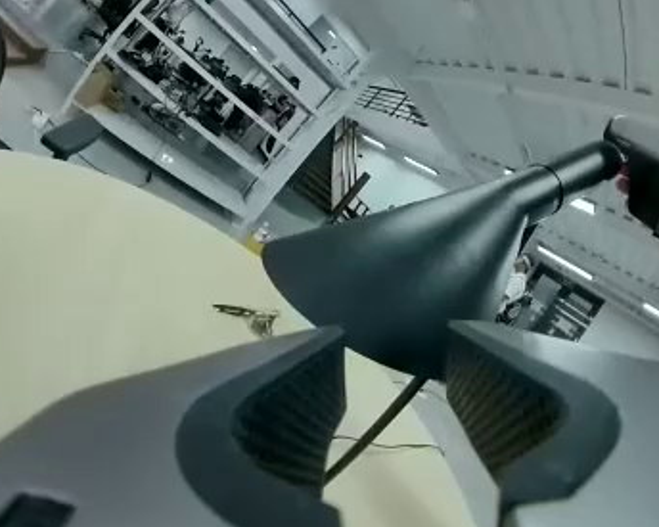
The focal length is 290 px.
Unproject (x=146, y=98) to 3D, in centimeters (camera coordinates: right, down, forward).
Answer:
(-213.8, -165.6, 274.6)

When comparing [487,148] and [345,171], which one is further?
[345,171]

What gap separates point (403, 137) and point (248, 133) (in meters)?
2.69

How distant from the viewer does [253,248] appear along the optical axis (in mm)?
2337

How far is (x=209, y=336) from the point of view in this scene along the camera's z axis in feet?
1.70

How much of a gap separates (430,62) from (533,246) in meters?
4.00

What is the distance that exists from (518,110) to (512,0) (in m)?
1.44

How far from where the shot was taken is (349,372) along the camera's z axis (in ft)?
2.37

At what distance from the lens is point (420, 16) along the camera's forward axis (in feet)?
7.06

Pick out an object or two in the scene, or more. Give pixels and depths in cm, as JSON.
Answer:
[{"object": "thin stem", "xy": [370, 434], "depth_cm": 27.8}]

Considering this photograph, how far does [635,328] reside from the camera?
12.421 feet

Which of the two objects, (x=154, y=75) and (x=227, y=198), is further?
(x=227, y=198)

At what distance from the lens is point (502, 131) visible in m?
3.04

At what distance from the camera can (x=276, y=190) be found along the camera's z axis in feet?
11.10

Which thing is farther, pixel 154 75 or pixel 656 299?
pixel 656 299

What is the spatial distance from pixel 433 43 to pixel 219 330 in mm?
3420

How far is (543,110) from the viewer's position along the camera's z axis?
210.3 cm

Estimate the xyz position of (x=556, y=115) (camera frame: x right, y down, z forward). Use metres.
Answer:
(2.216, -1.365, 2.015)
